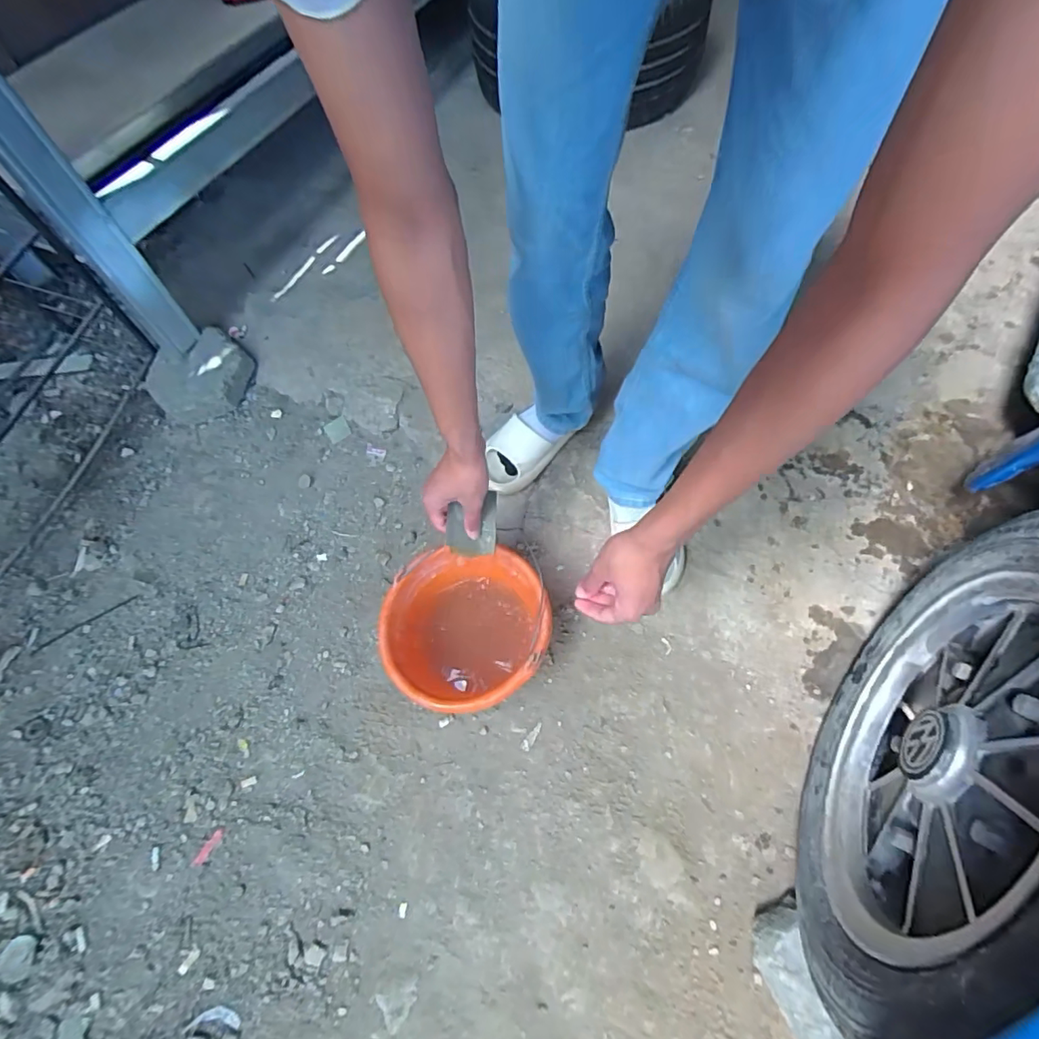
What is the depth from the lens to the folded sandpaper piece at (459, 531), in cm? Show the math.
Opposite edges: (489, 490), (488, 554)
Real size across the line of sight ≈ 8.4 cm
Size in pixels = √((489 - 488)² + (554 - 490)²) = 64 px
Focal length ≈ 540 px
Distance from the camera = focal length · real size / size in pixels = 540 · 8.4 / 64 = 70.9 cm
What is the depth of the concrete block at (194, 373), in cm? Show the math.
Opposite edges: (159, 408), (240, 345)
Real size across the line of sight ≈ 21.7 cm
Size in pixels = √((240 - 159)² + (408 - 345)²) = 103 px
Distance from the camera = focal length · real size / size in pixels = 540 · 21.7 / 103 = 113.8 cm
